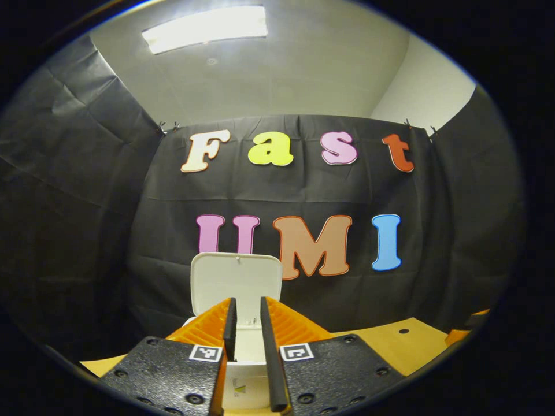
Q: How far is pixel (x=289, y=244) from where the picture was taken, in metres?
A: About 0.711 metres.
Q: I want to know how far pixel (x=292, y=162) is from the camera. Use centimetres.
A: About 84.2 centimetres.
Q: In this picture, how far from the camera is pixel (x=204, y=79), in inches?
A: Roughly 52.5 inches.
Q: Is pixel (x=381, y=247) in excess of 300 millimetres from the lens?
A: yep
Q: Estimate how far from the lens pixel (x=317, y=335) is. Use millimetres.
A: Somewhere near 74 millimetres.
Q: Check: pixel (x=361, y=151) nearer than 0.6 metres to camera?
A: nope
